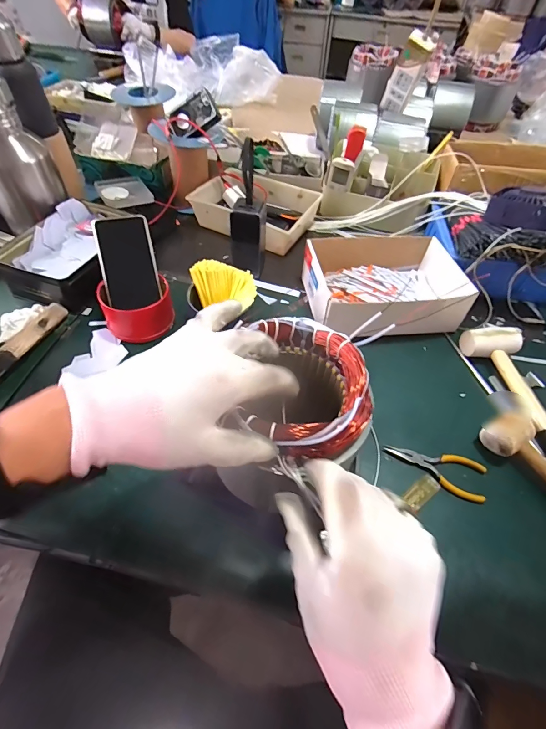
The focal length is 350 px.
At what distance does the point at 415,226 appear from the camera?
69.9 cm

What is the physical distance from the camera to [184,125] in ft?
2.29

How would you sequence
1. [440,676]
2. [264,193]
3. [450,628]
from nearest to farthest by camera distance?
[440,676] → [450,628] → [264,193]

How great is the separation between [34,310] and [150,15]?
1.63m

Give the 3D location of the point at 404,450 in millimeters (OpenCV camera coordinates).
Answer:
(170, 111, 448)

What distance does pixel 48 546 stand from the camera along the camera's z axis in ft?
1.22

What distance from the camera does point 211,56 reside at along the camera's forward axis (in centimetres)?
130.0

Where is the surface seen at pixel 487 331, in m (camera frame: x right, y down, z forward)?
(0.325, -0.049, 0.526)

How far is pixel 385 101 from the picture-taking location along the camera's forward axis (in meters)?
0.84

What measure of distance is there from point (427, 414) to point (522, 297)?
354mm

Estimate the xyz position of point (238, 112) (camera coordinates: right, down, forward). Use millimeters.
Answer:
(-124, -892, 1232)

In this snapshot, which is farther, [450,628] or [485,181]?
[485,181]

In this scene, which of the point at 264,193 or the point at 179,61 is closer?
the point at 264,193

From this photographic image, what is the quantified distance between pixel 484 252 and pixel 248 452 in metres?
0.55

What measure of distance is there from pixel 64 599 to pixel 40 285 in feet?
1.57

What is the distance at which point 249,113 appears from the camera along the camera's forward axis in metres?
1.25

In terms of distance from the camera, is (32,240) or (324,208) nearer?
(32,240)

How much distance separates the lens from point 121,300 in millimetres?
528

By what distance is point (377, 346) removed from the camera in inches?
21.78

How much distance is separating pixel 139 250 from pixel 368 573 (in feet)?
1.70

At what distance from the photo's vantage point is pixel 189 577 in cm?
36.8

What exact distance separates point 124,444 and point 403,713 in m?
0.21

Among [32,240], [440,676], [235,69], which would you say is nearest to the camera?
[440,676]
